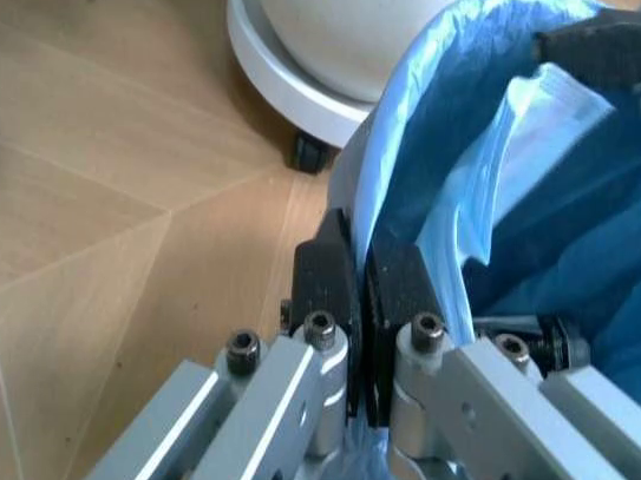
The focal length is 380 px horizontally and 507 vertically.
Between point (446, 123) and point (198, 416), the greater distance from the camera belongs to point (446, 123).
The distance from the camera to point (490, 441) comes out to 6.9 cm.
Looking at point (322, 172) and point (366, 189), what sits nearer the lens is point (366, 189).
Point (84, 216) is at a depth of 45.7 cm.
Point (633, 86) lies at roughly 18.2 cm from the camera.
A string stretched from point (490, 441) to point (322, 172) would measure 52.1 cm.
